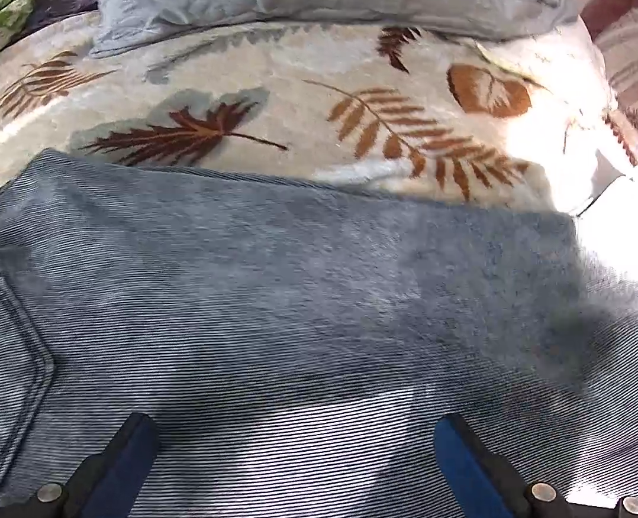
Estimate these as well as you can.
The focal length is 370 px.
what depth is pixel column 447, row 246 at About 17.5cm
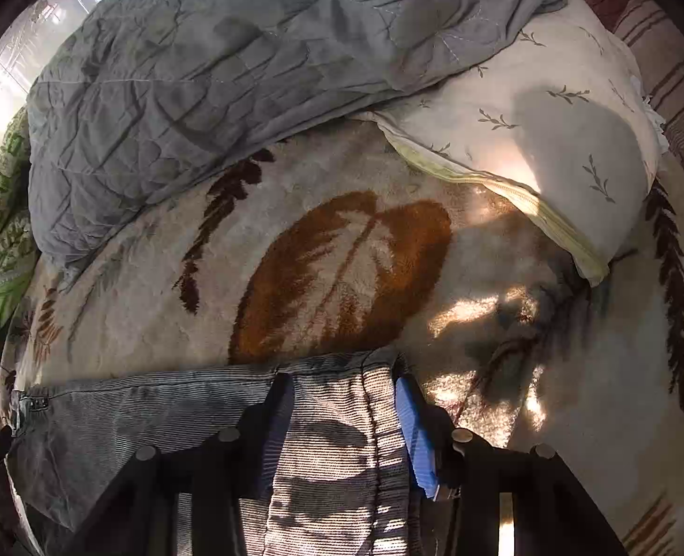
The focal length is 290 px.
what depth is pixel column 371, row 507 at About 9.9cm
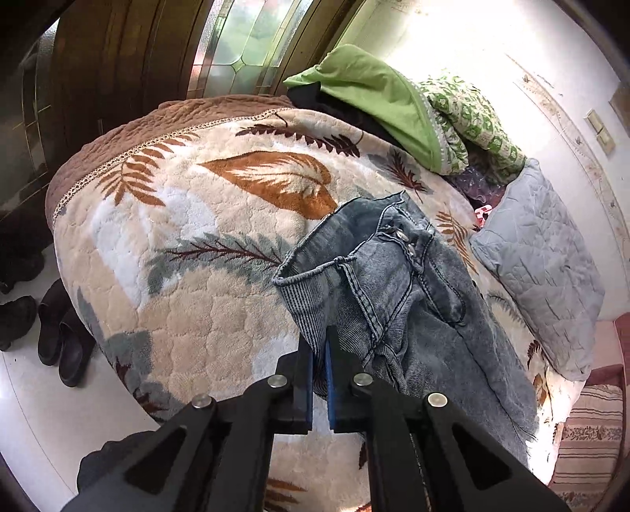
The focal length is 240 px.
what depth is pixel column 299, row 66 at About 69.3cm
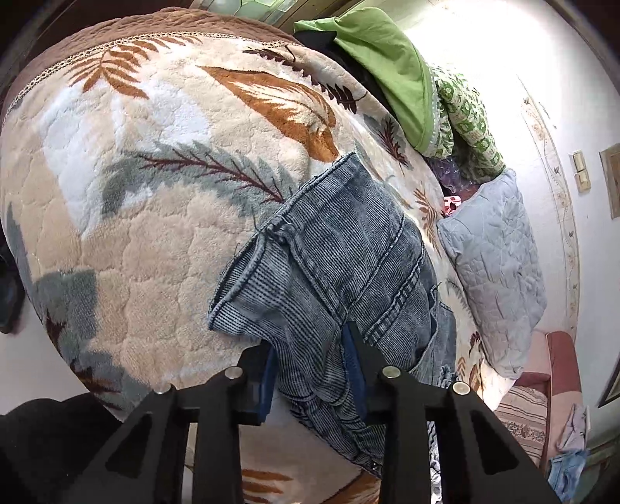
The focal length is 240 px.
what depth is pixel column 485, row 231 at About 45.7cm
